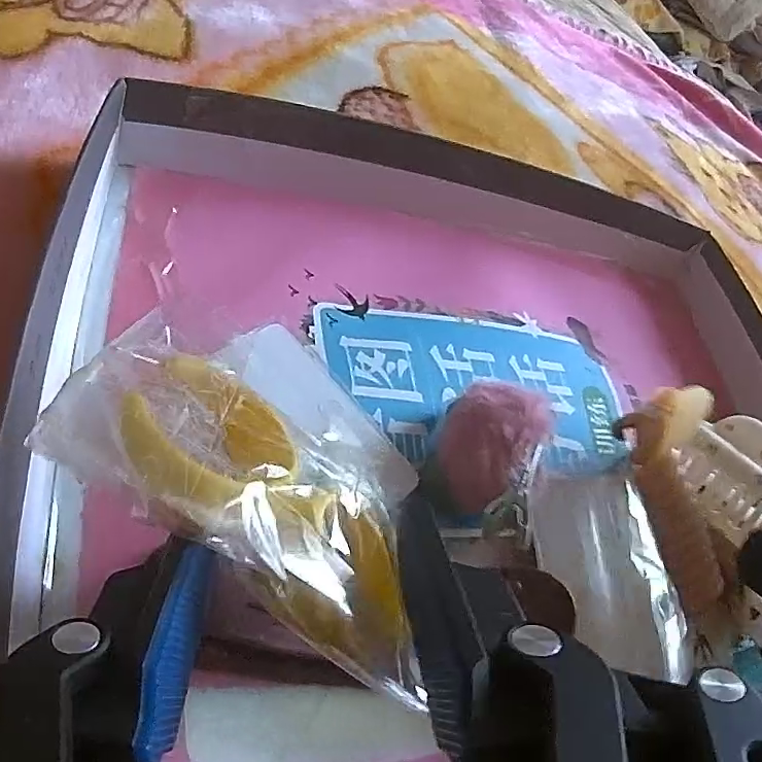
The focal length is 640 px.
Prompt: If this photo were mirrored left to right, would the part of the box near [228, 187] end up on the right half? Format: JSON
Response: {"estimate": "yes"}

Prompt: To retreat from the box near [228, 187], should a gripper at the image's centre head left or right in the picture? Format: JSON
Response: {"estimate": "right"}

